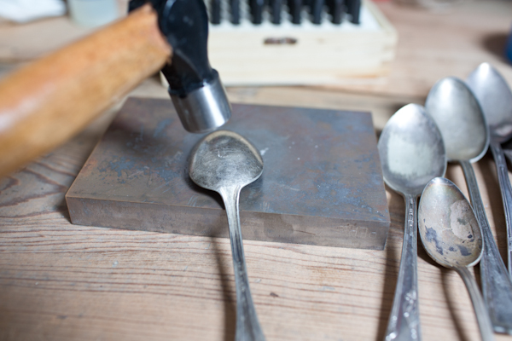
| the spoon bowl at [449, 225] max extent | 4.6 centimeters |
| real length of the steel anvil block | 15.6 centimeters |
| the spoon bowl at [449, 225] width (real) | 2.9 centimeters |
